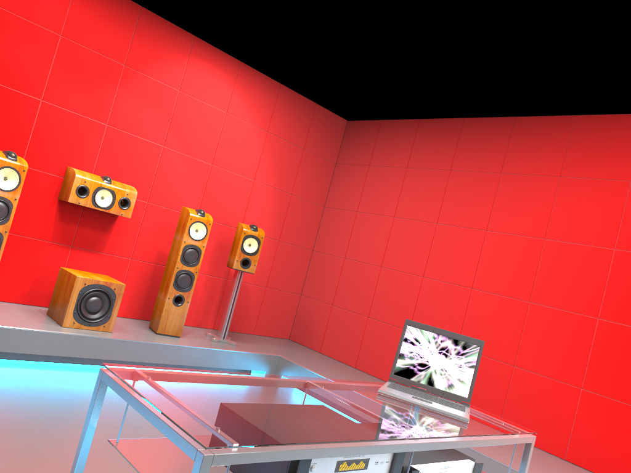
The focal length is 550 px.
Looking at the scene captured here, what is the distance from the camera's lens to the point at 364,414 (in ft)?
5.57

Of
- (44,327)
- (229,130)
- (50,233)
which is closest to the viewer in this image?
(44,327)

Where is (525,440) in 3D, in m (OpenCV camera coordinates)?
(0.80, 0.77, 2.07)

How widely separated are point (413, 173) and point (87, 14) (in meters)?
3.08

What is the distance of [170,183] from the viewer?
476 centimetres

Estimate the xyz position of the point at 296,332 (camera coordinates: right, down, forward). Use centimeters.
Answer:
(-20, 104, 589)

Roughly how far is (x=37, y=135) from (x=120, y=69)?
2.74ft

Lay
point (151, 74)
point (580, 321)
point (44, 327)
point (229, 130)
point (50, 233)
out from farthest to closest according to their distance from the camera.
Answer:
point (229, 130)
point (151, 74)
point (50, 233)
point (580, 321)
point (44, 327)

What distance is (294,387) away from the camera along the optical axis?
5.95ft

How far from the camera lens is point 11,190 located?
346 cm

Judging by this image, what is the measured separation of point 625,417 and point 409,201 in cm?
251

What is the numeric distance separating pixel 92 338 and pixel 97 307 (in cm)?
26

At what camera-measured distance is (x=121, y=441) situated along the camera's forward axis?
1.53 m

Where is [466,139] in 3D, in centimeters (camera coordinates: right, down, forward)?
(136, -87, 491)

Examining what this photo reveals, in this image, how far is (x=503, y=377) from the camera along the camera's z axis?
418cm

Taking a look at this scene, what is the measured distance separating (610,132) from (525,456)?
9.34ft

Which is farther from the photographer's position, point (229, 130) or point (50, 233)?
point (229, 130)

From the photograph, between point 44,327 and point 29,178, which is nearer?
point 44,327

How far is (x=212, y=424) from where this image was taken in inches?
48.7

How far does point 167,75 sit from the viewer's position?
4614 millimetres

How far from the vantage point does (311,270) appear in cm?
595

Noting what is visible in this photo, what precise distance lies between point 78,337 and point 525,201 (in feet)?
11.4

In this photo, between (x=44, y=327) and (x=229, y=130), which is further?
(x=229, y=130)
